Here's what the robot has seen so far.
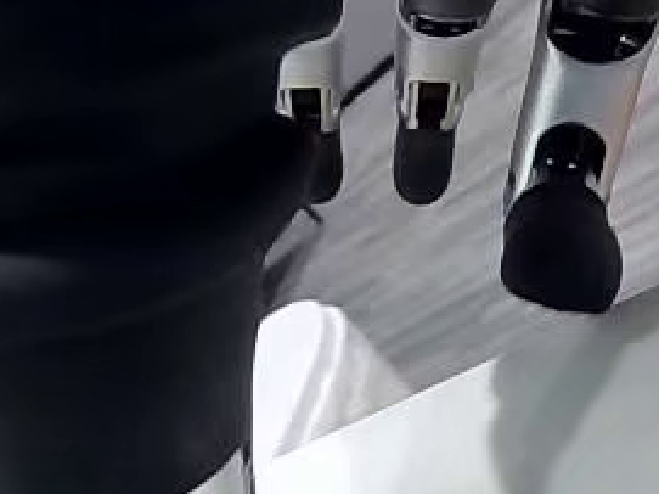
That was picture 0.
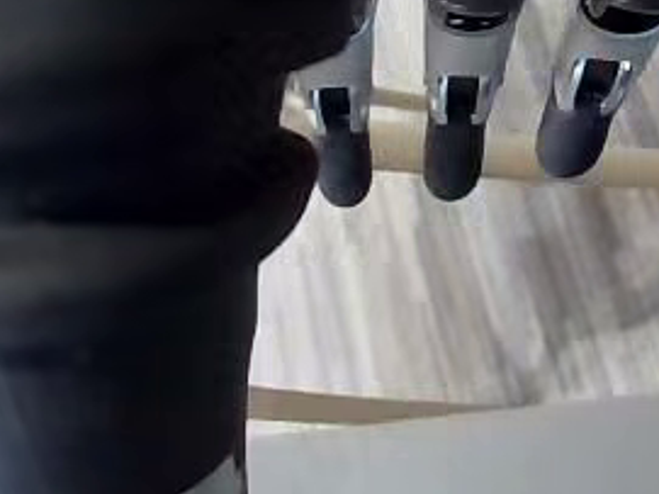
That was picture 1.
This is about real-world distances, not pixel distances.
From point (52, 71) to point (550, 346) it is 730 millimeters.
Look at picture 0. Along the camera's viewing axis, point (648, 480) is 91 millimeters out.
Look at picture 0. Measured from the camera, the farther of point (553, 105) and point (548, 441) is point (553, 105).
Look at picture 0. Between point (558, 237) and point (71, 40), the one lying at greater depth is point (558, 237).
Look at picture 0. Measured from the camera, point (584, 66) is 118 millimeters away.
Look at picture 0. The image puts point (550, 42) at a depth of 114 millimeters.
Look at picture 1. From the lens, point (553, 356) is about 722 millimeters away.
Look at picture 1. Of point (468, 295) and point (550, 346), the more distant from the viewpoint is point (468, 295).
